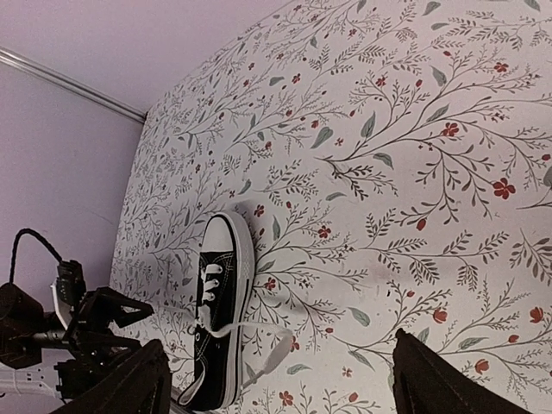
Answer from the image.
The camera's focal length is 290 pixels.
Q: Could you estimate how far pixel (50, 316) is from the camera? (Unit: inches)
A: 12.2 inches
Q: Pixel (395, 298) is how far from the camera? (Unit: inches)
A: 9.1 inches
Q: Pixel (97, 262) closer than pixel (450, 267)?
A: No
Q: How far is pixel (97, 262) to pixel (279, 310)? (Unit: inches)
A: 27.2 inches
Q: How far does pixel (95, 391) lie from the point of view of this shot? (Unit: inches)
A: 2.2 inches
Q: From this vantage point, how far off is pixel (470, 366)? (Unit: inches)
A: 6.7 inches
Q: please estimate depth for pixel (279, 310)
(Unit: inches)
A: 12.2 inches
